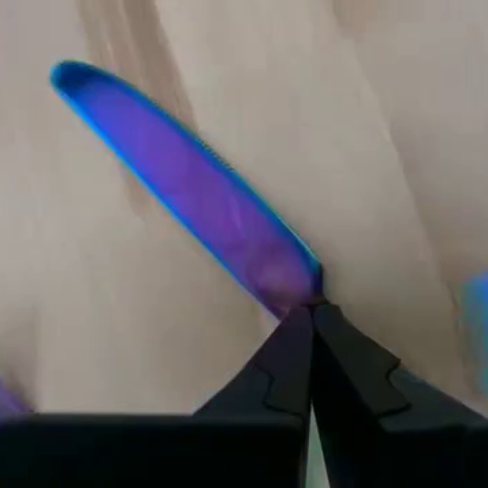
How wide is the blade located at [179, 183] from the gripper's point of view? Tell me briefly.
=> Probably around 1.8 cm.
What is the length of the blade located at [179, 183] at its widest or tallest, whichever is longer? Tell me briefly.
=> Estimated 8.7 cm.
